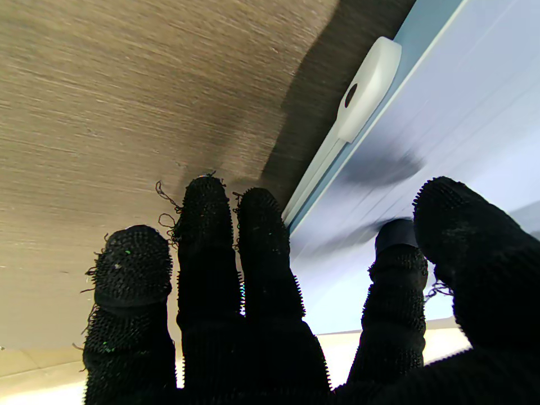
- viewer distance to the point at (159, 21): 8 cm
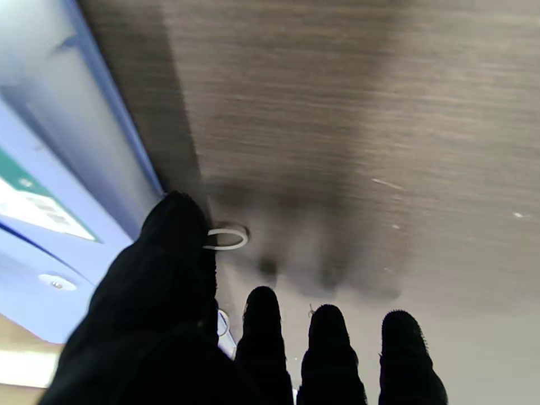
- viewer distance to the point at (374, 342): 22 cm
